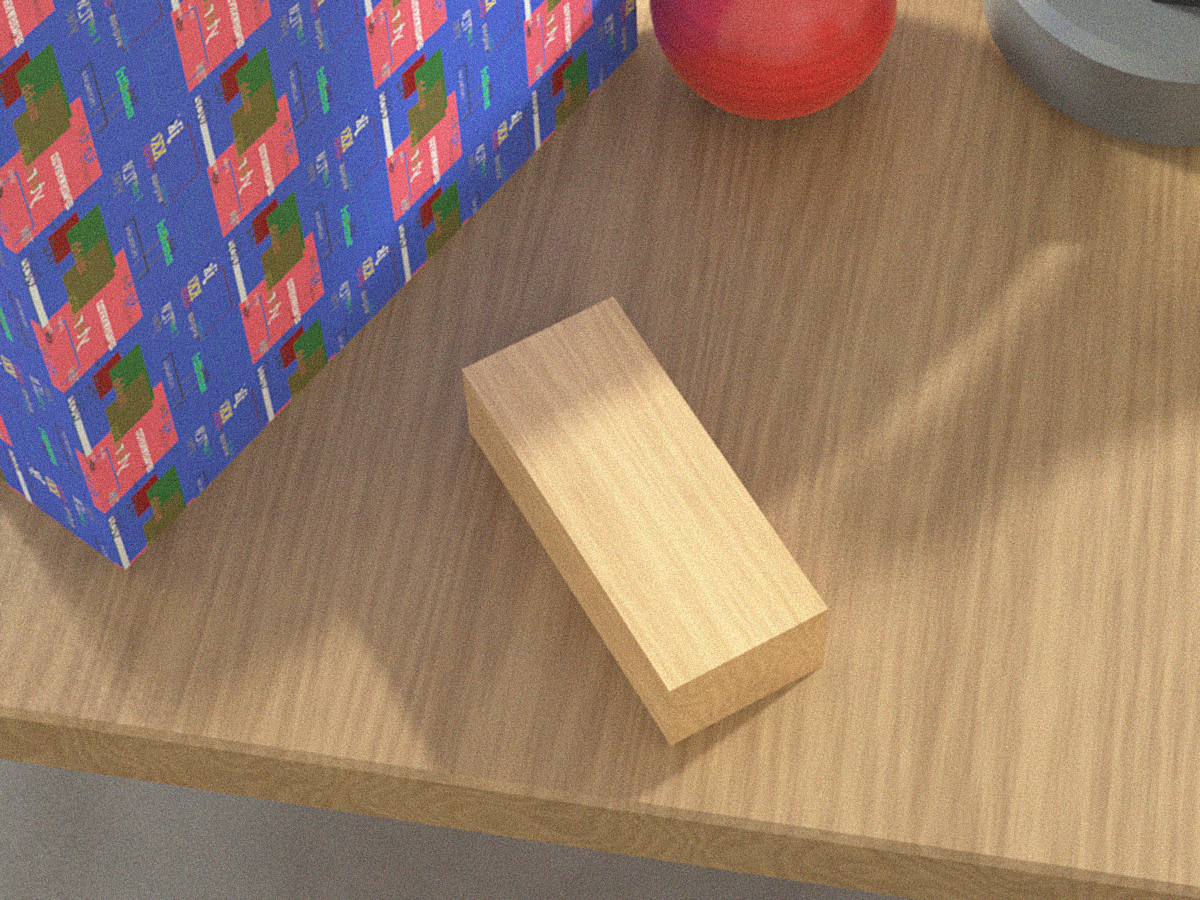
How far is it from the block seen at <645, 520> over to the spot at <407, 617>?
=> 0.067 meters
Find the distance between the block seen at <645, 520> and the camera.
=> 0.718 meters
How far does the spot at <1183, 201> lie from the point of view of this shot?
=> 0.798 meters
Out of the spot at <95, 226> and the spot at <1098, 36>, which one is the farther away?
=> the spot at <1098, 36>
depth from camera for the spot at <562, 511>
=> 0.720 meters
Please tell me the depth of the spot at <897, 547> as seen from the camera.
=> 0.745 meters
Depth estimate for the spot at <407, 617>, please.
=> 0.739 meters
